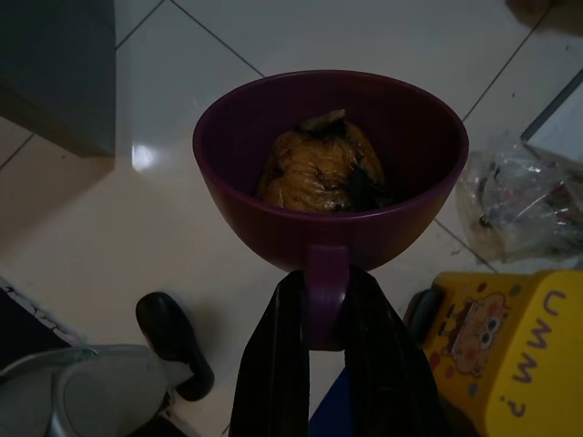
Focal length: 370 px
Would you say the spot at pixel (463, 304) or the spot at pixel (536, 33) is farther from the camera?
The spot at pixel (536, 33).
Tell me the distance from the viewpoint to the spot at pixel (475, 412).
Around 0.369 meters.
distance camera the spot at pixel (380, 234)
Roughly 0.097 meters.
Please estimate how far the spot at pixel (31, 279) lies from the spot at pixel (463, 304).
It comes to 0.684 meters.
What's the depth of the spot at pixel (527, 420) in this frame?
0.347 meters.
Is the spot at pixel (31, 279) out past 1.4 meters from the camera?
No
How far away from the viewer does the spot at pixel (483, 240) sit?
I'd say 0.653 meters.
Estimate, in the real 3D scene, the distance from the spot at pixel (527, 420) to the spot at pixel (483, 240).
0.362 meters
